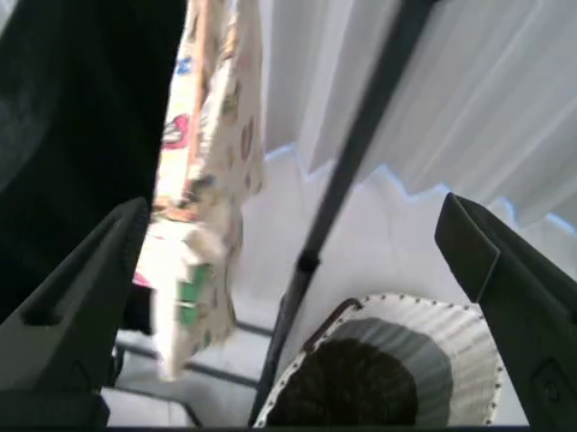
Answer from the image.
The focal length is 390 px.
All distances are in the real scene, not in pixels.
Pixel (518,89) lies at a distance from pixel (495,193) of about 17 in.
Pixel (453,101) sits 43 in from the camera.
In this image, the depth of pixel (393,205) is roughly 55 in.
